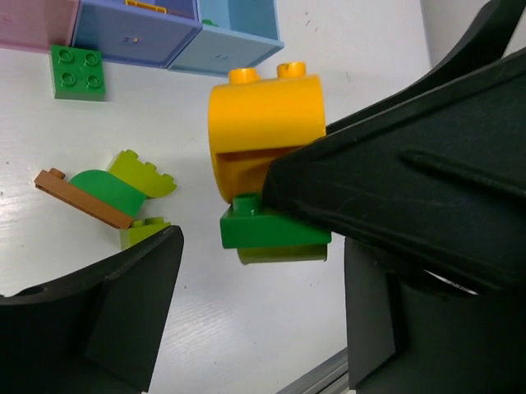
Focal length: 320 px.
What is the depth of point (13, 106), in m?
0.217
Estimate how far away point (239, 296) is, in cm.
31.1
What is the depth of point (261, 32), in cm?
28.1
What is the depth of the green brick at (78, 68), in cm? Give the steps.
Real size ≈ 3.5 cm
Endpoints: (78, 48), (78, 99)
Size in the image = 99 - 48 = 51 px
Depth = focal length × real size / size in the image = 320 × 3.5 / 51 = 22.0 cm
